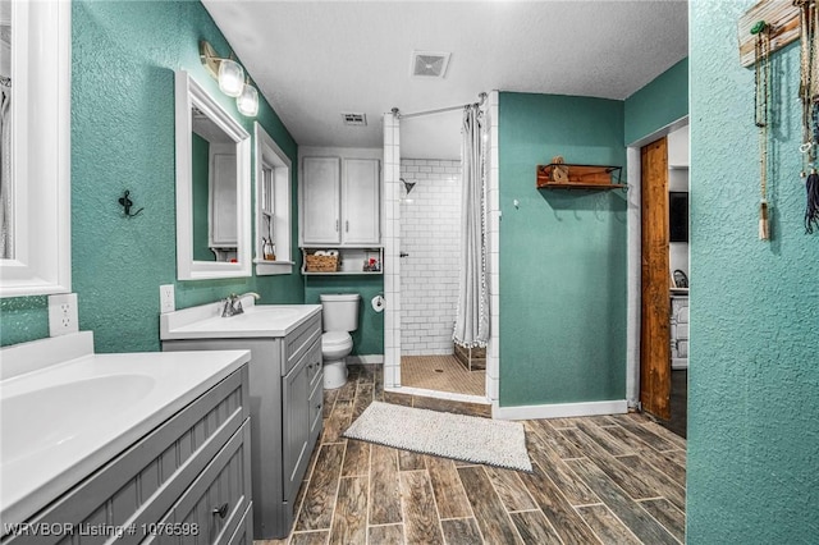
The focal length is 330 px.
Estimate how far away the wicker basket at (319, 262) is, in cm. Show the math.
Opposite edges: (304, 263), (339, 263)
Real size ≈ 36.6 cm
Size in the image = 339 - 304 = 35 px
Depth = focal length * real size / size in the image = 330 * 36.6 / 35 = 345.1 cm
